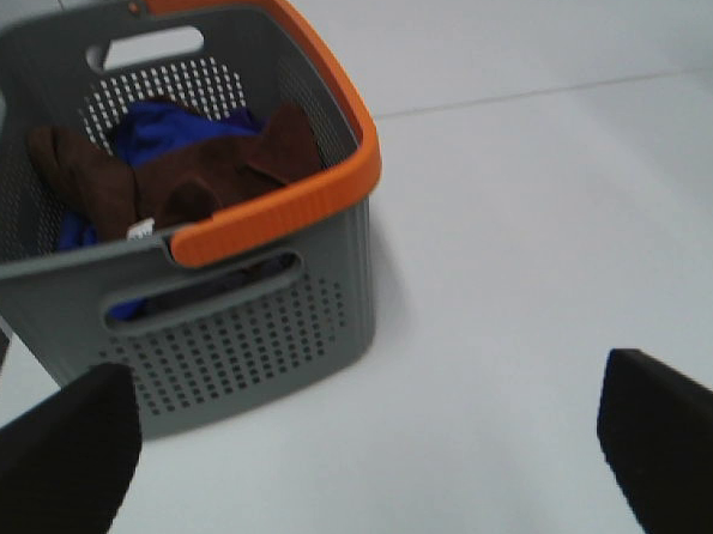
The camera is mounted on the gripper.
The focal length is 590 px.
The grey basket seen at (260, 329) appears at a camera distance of 40.2 cm.
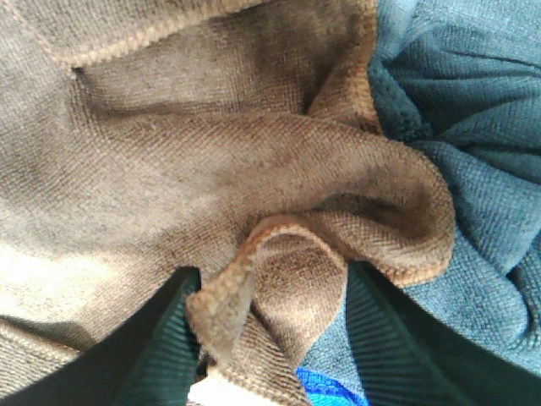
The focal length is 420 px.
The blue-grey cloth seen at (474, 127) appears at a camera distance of 13.6 cm.
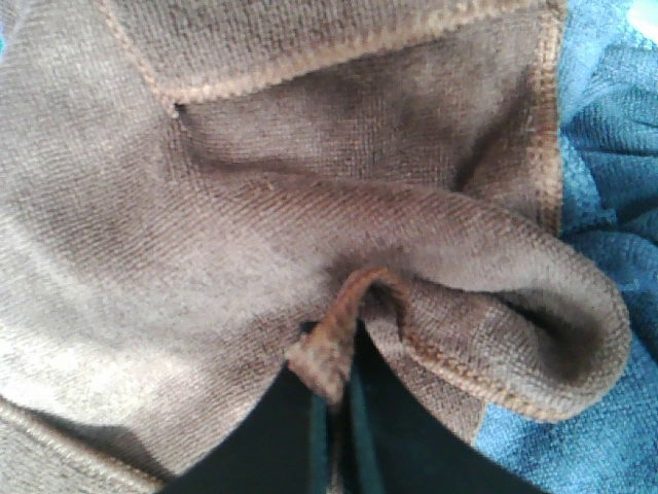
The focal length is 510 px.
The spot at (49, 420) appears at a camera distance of 15.1 cm.
